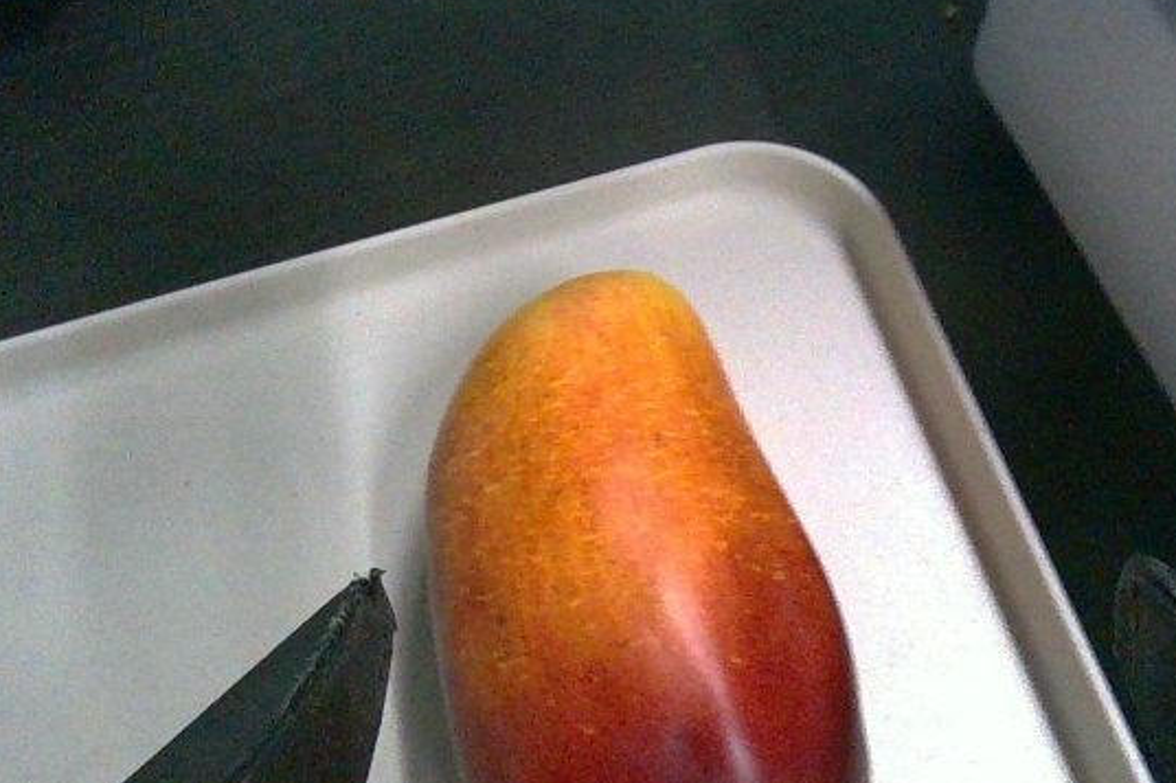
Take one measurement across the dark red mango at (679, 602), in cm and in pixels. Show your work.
True size ≈ 5.6 cm
Opposite edges: (440, 642), (826, 578)
Apparent size = √((826 − 440)² + (642 − 578)²) = 391 px
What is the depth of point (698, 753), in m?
0.11
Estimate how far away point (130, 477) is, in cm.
19.1
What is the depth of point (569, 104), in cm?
22.5
